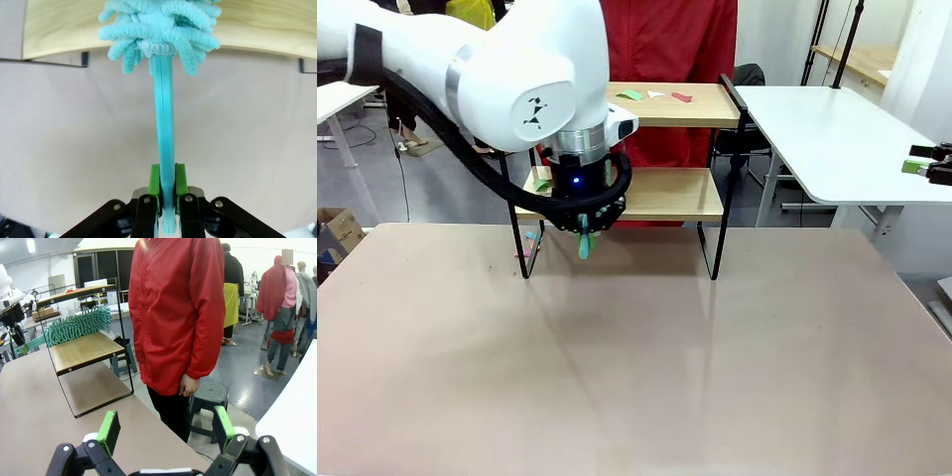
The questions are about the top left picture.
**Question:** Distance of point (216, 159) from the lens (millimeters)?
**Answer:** 326 mm

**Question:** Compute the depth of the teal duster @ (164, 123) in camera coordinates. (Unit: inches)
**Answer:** 4.6 in

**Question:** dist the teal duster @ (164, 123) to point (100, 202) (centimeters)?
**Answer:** 31.7 cm

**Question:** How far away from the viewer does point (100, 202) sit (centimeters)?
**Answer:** 35.5 cm

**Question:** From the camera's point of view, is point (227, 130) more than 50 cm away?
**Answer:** No

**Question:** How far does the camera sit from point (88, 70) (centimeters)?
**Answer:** 30.5 cm

